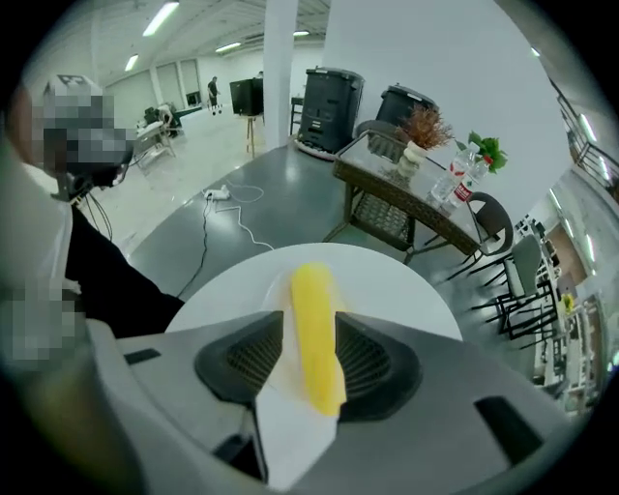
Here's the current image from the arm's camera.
what's the gap in depth from point [184, 318] to point [408, 313]
(Unit: centimetres)

4.4

From point [319, 204], how far is point [377, 281] (centimetres)?

111.9

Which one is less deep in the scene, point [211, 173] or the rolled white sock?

Can't see any rolled white sock

Where in the image do you see a corn cob, and how far from the camera (in centimetres)?

[314, 329], 13.4 centimetres

